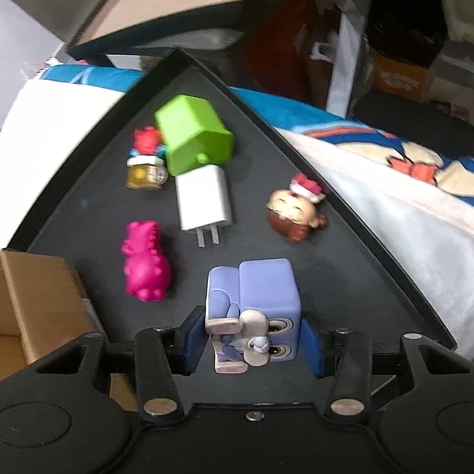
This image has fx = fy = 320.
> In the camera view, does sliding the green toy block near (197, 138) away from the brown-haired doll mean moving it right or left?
Left.
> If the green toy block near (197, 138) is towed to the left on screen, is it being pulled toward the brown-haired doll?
No.
